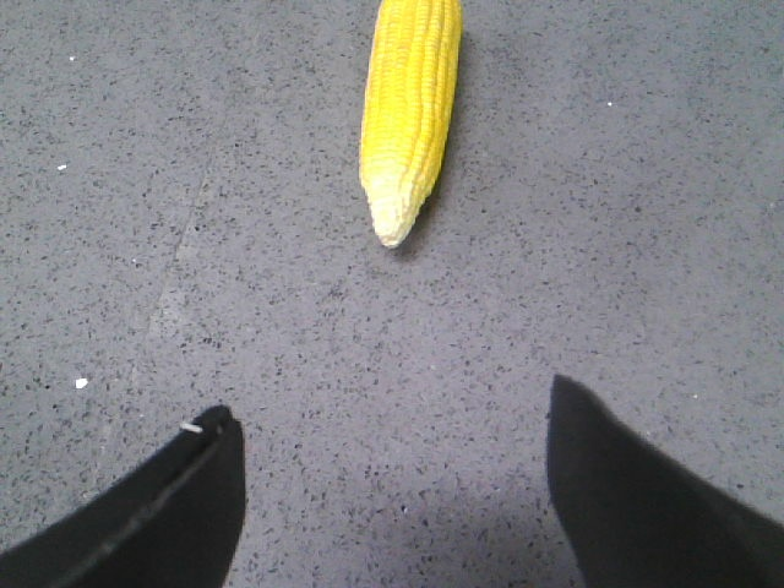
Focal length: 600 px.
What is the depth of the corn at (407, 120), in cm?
31.4
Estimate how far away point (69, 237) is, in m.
0.31
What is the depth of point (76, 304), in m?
0.29
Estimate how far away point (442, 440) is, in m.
0.26
